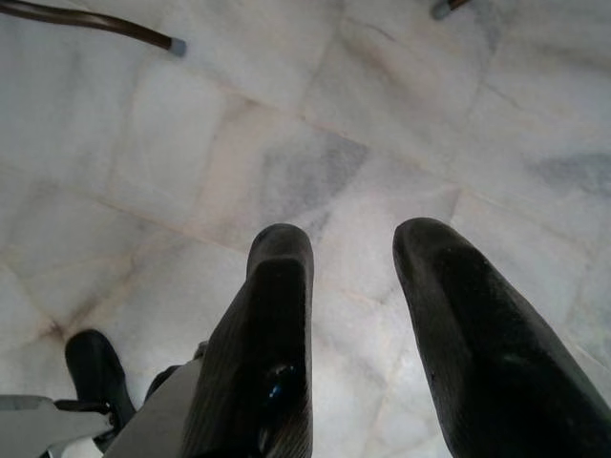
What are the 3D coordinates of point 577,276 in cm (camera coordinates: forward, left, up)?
(66.4, -48.5, -9.4)

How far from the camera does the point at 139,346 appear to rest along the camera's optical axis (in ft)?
1.97

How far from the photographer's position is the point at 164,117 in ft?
2.04

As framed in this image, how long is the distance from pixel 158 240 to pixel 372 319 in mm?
374

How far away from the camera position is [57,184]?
0.61m

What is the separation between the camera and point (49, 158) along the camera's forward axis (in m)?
0.61

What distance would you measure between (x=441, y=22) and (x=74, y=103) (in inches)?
25.25

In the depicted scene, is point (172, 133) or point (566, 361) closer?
point (566, 361)

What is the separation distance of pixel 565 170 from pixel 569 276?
0.19m

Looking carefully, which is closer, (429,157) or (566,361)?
(566,361)

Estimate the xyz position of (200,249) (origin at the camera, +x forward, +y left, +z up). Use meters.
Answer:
(0.614, 0.168, -0.042)

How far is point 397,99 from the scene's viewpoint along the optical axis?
0.65m

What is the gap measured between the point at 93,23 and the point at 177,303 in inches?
17.43

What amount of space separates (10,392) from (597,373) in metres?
0.97

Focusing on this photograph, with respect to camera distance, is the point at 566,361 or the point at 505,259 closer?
the point at 566,361

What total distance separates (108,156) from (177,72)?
6.99 inches

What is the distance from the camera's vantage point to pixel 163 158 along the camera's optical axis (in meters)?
0.62

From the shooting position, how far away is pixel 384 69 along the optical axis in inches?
25.75

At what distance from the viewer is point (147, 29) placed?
1.884ft

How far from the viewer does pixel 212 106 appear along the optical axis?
2.062ft

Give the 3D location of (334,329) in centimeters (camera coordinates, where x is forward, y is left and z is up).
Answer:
(62.1, -5.1, -17.4)
